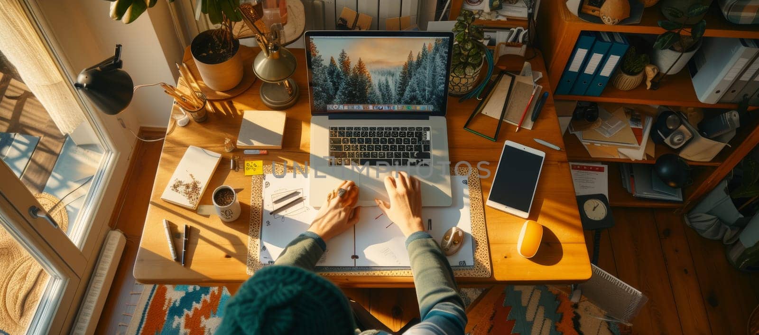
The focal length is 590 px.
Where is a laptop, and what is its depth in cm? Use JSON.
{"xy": [378, 111], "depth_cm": 138.8}
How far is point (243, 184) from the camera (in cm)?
134.3
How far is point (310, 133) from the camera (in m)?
1.410
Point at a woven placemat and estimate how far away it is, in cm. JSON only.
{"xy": [459, 272], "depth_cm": 124.3}
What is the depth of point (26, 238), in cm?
146.7
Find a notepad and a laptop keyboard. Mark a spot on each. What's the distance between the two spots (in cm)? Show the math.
Notepad: at (364, 234), depth ≈ 128.3 cm
Laptop keyboard: at (380, 146), depth ≈ 137.2 cm
Difference across the image ≈ 19.9 cm
Depth difference = 137.2 − 128.3 = 8.9 cm
Straight-line distance = √(difference across the image² + depth difference²) = √(19.9² + 8.9²) = 21.8 cm
